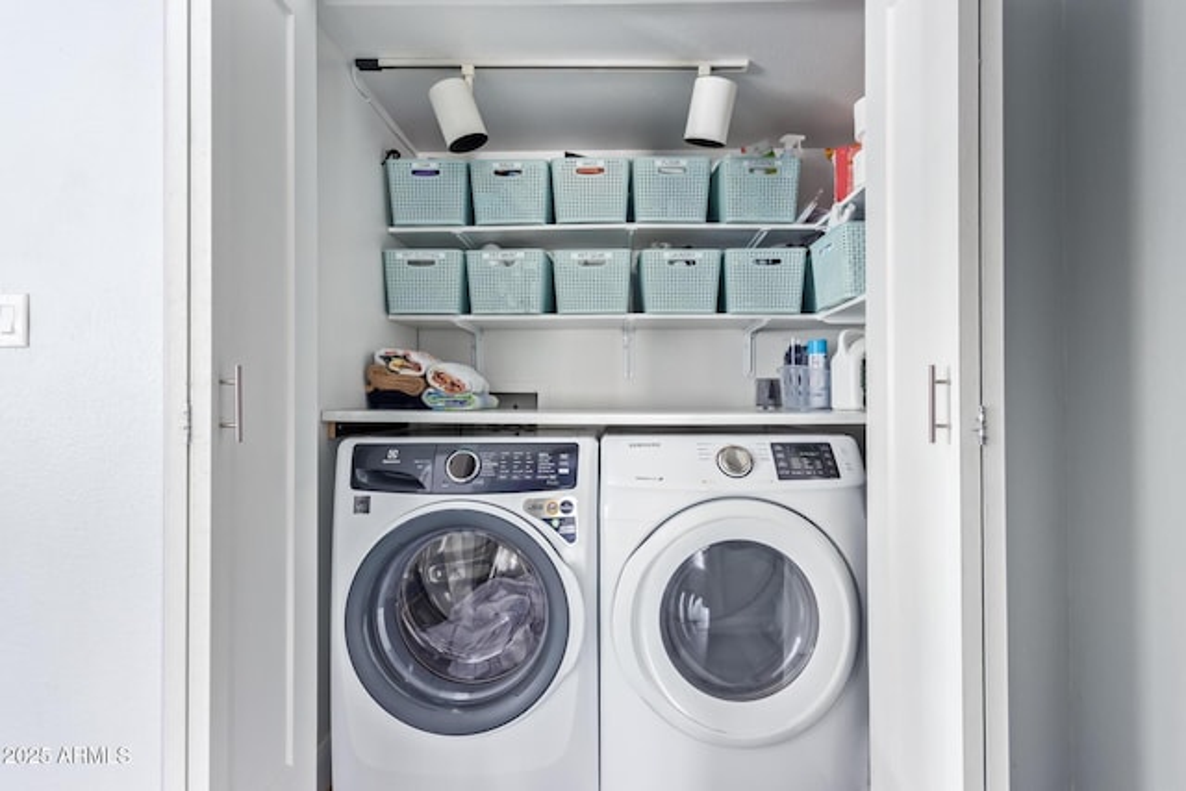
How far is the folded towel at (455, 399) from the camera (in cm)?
178.0
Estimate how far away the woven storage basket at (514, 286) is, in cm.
197.4
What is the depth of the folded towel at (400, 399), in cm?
183.1
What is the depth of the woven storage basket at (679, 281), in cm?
198.1
